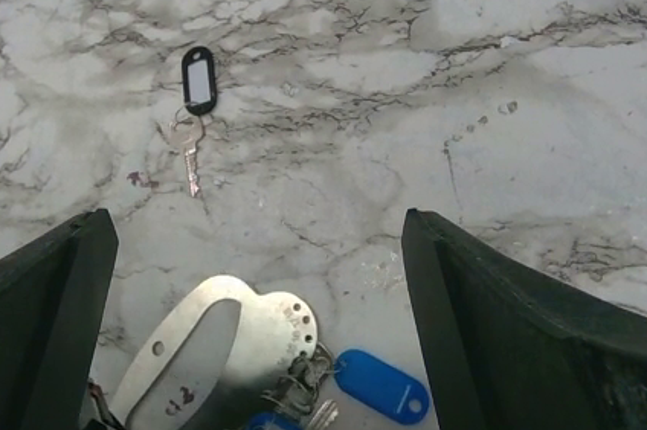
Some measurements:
> Please say distance from gripper finger tip until the blue tag near (x=383, y=383). Measure in inches.
7.1
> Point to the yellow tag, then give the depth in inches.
yellow tag not visible
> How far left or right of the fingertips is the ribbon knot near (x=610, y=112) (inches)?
not in frame
